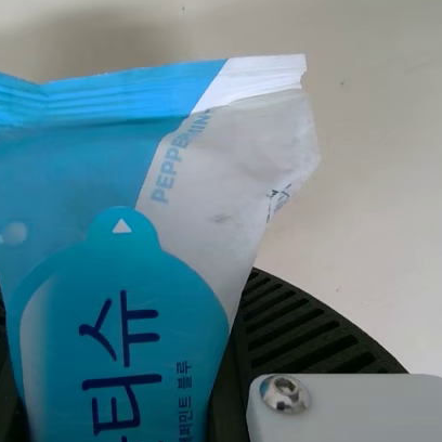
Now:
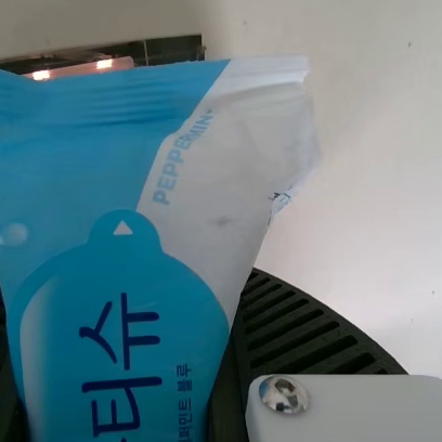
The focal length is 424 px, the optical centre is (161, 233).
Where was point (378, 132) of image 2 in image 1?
hidden
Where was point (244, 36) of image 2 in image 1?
hidden
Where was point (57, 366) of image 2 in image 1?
moved
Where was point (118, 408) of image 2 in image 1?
moved
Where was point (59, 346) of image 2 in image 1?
moved
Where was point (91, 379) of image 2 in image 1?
moved
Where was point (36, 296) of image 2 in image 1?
moved
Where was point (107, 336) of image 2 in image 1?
moved
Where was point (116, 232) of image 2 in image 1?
moved
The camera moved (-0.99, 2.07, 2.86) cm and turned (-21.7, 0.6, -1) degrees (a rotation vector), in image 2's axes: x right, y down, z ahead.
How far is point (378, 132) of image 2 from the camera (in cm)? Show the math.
Same point in image 1: hidden, so can't triangulate
Depth ≈ 13.9 cm
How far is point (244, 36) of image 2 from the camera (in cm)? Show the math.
Same point in image 1: hidden, so can't triangulate
Depth ≈ 11.5 cm
